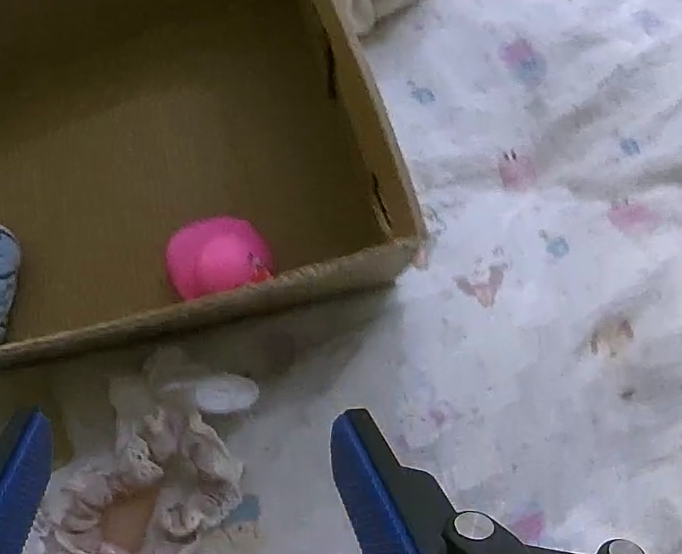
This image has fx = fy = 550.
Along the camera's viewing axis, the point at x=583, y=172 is 10.1 in out.
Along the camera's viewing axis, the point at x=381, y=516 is 3.4 in out.
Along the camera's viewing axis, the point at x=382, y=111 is 6.4 in out.
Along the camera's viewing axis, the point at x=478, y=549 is 3.0 in out.
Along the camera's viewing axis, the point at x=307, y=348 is 8.8 in out.
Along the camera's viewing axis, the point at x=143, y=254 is 9.9 in out.
